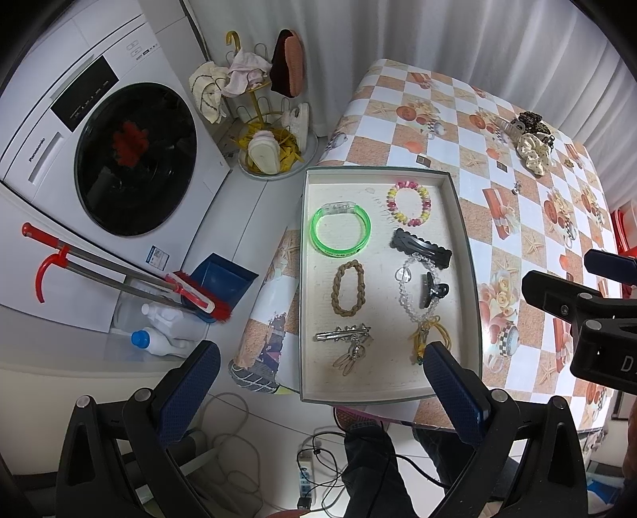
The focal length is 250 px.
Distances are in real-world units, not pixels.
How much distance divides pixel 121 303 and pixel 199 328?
0.316m

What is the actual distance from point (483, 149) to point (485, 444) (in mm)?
501

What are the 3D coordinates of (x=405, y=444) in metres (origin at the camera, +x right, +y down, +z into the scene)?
(0.296, 0.610, 0.679)

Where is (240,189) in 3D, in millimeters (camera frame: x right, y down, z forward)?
(-366, -373, 1031)

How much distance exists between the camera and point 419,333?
0.892 feet

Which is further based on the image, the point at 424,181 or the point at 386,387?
the point at 424,181

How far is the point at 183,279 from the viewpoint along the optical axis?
0.785 metres

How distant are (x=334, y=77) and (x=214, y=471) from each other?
5.297ft

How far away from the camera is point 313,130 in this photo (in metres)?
1.014

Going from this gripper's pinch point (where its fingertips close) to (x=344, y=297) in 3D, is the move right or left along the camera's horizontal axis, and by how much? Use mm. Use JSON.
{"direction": "right", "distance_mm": 28}

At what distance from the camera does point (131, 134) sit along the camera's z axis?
456 millimetres

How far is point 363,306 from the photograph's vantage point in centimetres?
28.6

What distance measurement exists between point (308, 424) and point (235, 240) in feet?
2.500

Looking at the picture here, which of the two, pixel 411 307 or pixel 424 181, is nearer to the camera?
pixel 411 307

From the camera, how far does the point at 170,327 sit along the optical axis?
2.223 feet

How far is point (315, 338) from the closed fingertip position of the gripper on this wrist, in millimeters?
157

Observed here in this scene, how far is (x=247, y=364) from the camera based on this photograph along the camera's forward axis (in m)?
0.285

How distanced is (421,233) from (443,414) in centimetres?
23.8

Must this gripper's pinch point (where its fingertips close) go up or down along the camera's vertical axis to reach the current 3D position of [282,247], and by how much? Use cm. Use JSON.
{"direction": "up", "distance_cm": 6.8}

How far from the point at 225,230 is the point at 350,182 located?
2.571 feet

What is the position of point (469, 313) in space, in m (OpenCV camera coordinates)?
(0.183, 0.051, 0.262)

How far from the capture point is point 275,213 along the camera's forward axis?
0.982 meters

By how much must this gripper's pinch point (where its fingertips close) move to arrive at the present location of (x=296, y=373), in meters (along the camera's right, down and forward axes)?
(-0.030, 0.086, 0.144)

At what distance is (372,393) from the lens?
25.7 cm

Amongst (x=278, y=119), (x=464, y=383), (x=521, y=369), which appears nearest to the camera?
(x=464, y=383)

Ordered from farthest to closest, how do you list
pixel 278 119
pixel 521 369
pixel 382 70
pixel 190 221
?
pixel 278 119 > pixel 190 221 > pixel 382 70 > pixel 521 369
